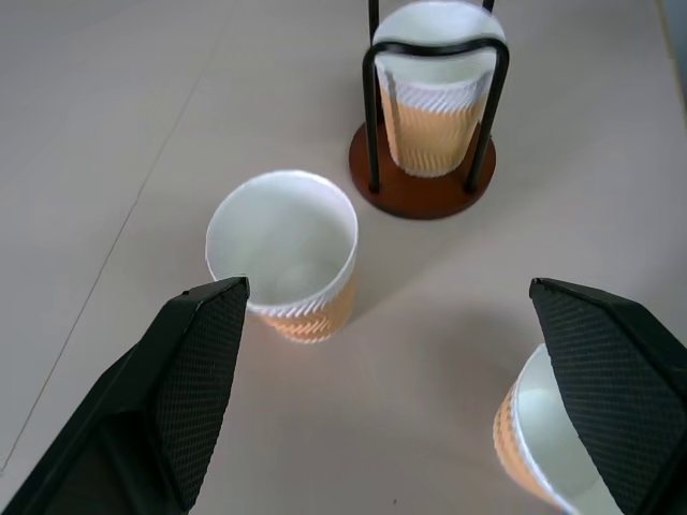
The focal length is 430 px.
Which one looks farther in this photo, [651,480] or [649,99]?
[649,99]

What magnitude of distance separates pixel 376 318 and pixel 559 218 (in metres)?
0.141

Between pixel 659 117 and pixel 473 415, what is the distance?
256 mm

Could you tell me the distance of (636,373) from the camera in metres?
0.067

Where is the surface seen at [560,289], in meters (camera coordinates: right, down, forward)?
(0.047, 0.007, 0.092)

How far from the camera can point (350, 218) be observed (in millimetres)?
205

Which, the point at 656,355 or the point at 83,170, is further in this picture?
the point at 83,170

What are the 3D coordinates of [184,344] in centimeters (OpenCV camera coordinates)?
(-2.5, 1.4, 6.7)

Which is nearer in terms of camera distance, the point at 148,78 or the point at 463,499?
the point at 463,499

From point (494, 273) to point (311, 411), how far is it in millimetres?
142

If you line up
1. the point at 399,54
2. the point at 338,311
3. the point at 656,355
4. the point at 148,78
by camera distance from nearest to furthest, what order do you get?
the point at 656,355
the point at 399,54
the point at 338,311
the point at 148,78

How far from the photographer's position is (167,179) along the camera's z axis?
1.078 ft

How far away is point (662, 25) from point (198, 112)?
38.7 centimetres

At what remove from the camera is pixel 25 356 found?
0.278m

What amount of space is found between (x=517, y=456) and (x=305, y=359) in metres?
0.133

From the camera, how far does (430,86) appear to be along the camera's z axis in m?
0.214

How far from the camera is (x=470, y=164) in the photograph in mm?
295

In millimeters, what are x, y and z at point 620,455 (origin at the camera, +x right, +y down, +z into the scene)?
(47, 34, 71)

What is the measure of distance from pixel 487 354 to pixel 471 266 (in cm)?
5.8

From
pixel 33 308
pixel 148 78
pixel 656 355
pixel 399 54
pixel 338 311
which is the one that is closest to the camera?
pixel 656 355

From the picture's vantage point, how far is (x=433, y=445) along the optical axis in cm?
23.0

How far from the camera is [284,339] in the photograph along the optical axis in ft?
0.866

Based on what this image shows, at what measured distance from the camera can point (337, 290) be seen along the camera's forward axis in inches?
7.85
